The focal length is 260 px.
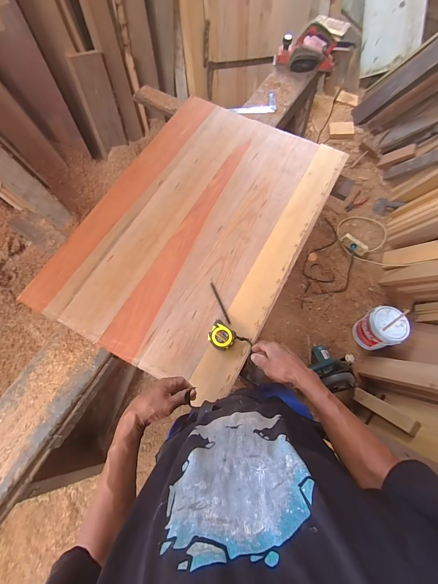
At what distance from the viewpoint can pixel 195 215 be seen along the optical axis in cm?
88.0

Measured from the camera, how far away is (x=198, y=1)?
3.925ft

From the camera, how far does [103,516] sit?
1.287ft

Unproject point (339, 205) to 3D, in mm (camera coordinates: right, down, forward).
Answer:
(754, -539, 1644)

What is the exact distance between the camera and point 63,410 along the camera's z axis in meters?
0.69

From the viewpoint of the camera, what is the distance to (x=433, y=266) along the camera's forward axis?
1.32 metres

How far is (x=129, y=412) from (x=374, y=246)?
1.61m

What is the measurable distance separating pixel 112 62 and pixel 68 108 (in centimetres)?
25.9

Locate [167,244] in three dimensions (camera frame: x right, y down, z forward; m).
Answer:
(-0.163, -0.150, 0.830)

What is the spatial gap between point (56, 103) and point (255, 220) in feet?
3.12

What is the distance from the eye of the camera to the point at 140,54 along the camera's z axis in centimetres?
119.1

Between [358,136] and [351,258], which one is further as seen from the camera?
[358,136]

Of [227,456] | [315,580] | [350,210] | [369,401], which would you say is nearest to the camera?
[315,580]

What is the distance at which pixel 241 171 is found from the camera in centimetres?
94.4

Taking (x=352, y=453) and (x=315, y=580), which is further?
(x=352, y=453)

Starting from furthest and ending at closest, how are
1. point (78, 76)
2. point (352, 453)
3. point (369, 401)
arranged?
1. point (369, 401)
2. point (78, 76)
3. point (352, 453)

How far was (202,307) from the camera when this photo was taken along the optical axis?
76.2 cm

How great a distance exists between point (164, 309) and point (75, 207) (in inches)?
30.36

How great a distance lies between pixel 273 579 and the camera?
19.4 cm

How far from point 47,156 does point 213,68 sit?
37.78 inches

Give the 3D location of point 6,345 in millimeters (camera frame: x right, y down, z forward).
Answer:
(-906, 229, 1122)

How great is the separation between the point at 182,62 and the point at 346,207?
120.9cm

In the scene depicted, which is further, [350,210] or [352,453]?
[350,210]
